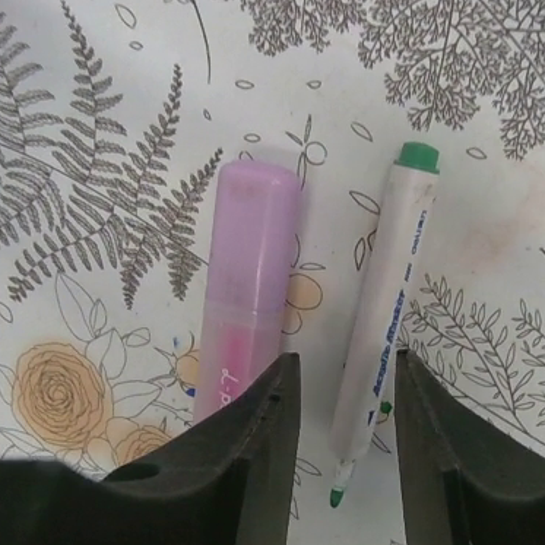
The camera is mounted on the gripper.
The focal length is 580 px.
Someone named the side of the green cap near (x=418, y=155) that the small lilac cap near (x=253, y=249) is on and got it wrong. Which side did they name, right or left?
right
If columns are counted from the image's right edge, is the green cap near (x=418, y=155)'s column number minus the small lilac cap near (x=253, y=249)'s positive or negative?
negative
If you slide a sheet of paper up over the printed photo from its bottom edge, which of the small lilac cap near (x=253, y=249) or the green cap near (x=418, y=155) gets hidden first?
the small lilac cap
